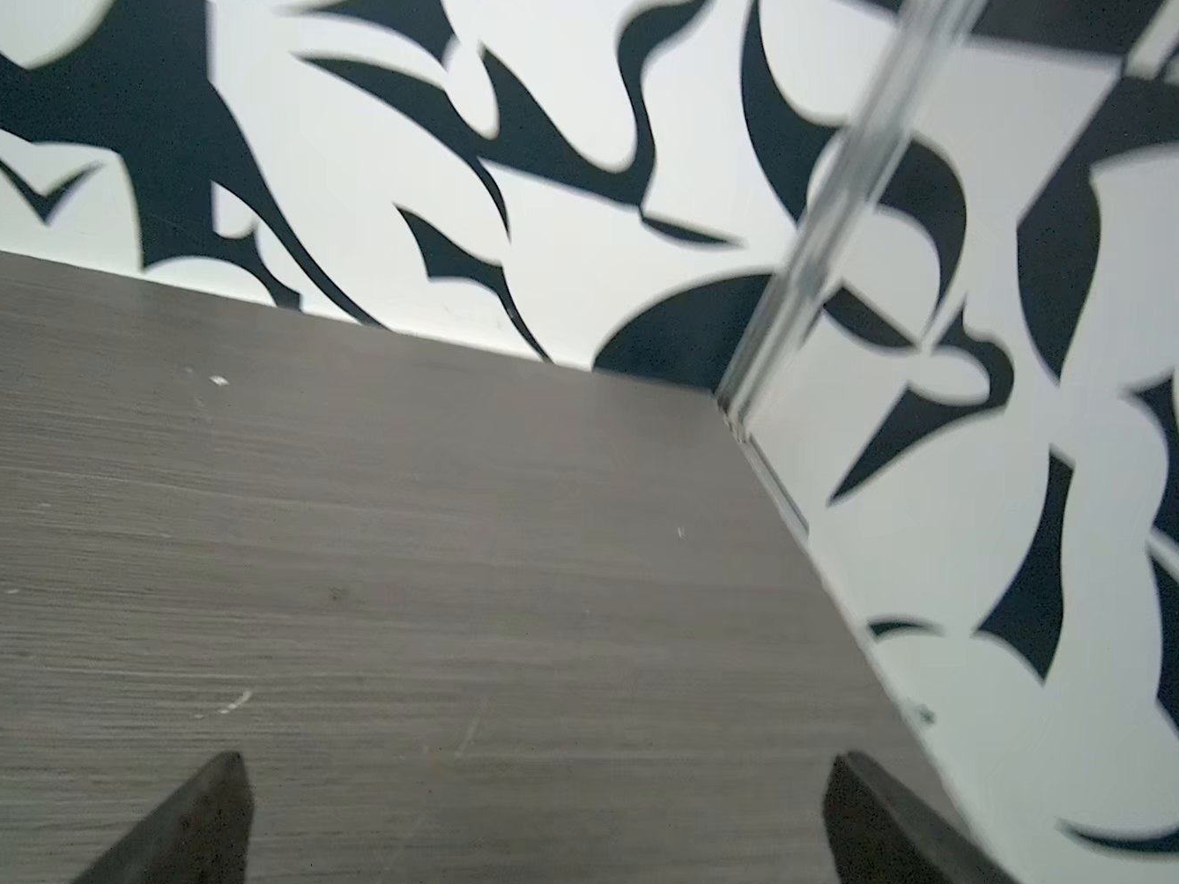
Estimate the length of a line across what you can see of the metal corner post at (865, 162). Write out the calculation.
Real span ≈ 5.0 cm
Opposite edges: (834, 146), (891, 176)
Apparent span = sqrt((891 - 834)^2 + (176 - 146)^2) = 64 px
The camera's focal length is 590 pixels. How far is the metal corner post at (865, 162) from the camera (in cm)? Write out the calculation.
Distance from the camera = focal length * real span / apparent span = 590 * 5.0 / 64 = 46.1 cm
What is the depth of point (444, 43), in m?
0.413
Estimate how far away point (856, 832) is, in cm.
8.6
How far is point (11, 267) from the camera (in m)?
0.388
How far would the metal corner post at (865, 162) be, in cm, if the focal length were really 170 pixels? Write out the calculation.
Distance from the camera = focal length * real span / apparent span = 170 * 5.0 / 64 = 13.3 cm
